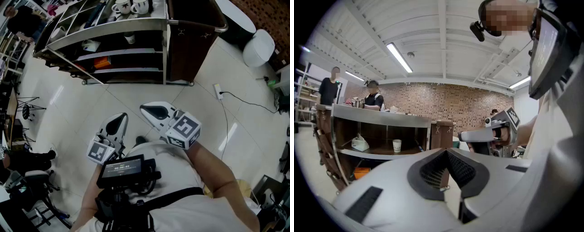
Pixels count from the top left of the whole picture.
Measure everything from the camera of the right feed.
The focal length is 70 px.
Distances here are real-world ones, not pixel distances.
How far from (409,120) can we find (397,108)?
2.45 metres

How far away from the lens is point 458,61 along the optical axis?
1.69 meters

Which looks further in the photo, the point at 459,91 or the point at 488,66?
the point at 459,91

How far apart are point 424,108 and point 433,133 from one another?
78.48 inches

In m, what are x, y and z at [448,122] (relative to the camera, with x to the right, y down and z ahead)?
(0.062, 0.065, 0.593)

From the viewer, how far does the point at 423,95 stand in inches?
96.28

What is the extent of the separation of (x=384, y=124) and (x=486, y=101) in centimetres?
301.7

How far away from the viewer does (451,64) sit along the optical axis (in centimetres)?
188.3

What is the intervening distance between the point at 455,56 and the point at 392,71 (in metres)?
2.60

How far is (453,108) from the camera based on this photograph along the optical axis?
242.3 centimetres

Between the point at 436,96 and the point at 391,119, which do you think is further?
the point at 436,96

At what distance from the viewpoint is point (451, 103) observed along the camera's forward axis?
7.999 ft

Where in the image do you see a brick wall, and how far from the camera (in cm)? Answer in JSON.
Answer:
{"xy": [475, 105], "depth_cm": 241.2}

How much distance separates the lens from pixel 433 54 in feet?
4.99

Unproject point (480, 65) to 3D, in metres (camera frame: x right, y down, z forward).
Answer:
(1.184, -1.523, 1.656)

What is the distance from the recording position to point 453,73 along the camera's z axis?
2.31 metres

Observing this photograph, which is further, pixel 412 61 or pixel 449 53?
pixel 412 61

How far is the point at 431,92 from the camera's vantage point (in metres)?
2.47
